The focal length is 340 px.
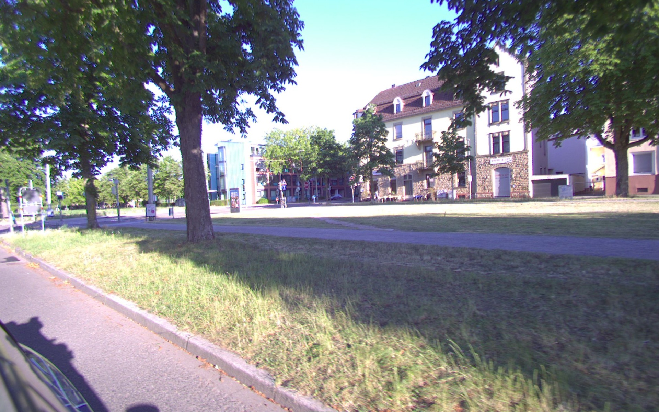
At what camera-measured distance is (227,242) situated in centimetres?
928

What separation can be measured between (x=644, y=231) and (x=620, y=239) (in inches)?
71.5

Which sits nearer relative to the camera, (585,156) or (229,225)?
(229,225)

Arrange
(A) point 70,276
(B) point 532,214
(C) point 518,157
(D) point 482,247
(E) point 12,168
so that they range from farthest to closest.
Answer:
1. (E) point 12,168
2. (C) point 518,157
3. (B) point 532,214
4. (A) point 70,276
5. (D) point 482,247

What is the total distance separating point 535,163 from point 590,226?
35259 millimetres

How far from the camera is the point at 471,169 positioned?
136 feet

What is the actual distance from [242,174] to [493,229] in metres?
69.8

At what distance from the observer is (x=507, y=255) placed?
583cm

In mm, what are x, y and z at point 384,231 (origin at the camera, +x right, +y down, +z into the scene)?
(1871, 791, 10581)

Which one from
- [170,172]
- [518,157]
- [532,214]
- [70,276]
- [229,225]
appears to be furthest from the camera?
[170,172]

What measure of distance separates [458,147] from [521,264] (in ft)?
86.6

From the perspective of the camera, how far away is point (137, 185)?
70926 mm

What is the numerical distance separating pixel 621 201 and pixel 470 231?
1526 centimetres

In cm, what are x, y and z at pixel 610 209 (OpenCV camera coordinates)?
(1205, 21, 1440)

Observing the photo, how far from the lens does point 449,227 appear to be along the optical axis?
1109cm

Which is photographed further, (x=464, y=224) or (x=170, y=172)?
(x=170, y=172)

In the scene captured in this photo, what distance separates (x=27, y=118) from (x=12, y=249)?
270 inches

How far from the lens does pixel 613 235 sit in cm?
703

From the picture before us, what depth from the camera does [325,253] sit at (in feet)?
24.4

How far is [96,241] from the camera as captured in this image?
12.7 meters

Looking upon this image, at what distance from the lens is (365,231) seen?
10.5m

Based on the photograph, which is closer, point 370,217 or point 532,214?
point 532,214

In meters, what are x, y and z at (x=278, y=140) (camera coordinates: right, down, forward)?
(-9.91, -13.72, 74.78)
